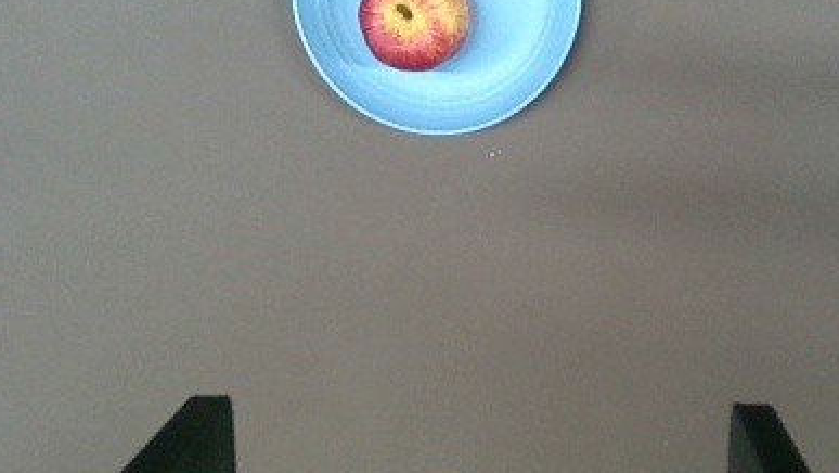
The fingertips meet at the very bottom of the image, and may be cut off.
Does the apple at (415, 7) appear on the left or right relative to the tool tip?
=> left
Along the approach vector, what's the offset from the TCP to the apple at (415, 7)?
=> 38.7 centimetres
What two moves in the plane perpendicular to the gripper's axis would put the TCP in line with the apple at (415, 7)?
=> left by 6.8 centimetres and up by 11.1 centimetres
